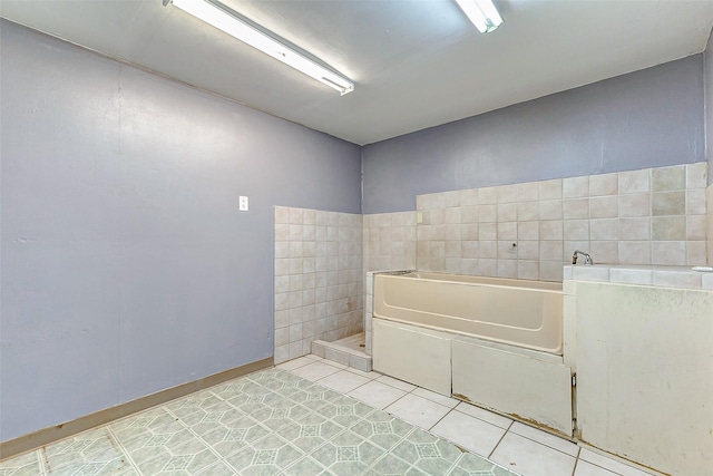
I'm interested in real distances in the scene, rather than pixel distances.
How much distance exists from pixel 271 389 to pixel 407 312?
4.01 feet

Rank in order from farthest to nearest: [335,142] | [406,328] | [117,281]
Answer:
[335,142] → [406,328] → [117,281]

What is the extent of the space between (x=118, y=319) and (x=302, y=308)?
1480mm

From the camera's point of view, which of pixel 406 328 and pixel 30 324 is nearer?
pixel 30 324

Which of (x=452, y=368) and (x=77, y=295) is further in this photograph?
(x=452, y=368)

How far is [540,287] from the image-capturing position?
2523mm

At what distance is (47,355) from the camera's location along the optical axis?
5.72ft

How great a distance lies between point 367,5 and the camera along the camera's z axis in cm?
154

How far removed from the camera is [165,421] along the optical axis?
1.93m

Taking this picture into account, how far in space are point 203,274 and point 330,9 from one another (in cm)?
196

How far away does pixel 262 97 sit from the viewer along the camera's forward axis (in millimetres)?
2527

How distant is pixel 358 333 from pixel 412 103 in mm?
2563

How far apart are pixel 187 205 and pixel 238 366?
1.37 meters

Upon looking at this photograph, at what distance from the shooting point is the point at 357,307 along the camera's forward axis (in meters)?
3.69

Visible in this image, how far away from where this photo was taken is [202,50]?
6.26ft

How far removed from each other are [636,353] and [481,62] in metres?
1.90

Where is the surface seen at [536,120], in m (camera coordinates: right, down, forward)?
(1.49, -0.97, 2.56)

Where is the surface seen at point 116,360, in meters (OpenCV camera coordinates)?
(-1.53, 0.78, 1.96)

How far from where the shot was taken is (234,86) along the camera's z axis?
7.69ft

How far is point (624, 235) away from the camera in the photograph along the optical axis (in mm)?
2150

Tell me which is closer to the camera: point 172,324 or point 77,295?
point 77,295

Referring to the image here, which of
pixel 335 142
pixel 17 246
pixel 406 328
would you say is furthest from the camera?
pixel 335 142

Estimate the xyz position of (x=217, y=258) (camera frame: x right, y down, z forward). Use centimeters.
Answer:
(-111, 16, 247)
